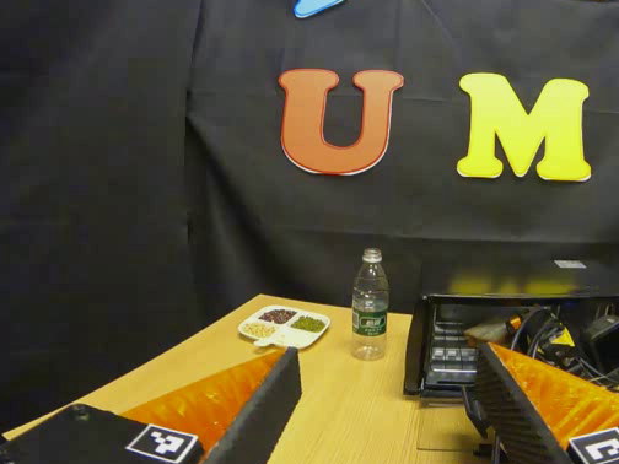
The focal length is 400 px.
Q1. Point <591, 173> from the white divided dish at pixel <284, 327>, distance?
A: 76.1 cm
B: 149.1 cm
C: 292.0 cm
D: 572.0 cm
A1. A

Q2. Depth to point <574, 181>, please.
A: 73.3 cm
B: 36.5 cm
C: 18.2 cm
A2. A

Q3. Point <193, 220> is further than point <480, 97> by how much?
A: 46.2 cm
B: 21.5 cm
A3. B

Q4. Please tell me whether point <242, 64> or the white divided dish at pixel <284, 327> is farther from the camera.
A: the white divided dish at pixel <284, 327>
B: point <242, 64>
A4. B

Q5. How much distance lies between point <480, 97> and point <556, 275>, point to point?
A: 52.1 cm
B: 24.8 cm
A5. A

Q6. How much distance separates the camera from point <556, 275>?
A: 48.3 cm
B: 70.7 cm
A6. A

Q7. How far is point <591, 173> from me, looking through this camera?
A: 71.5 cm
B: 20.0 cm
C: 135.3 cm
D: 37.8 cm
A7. A

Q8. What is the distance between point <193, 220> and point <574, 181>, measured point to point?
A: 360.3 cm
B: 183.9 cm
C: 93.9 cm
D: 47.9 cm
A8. C

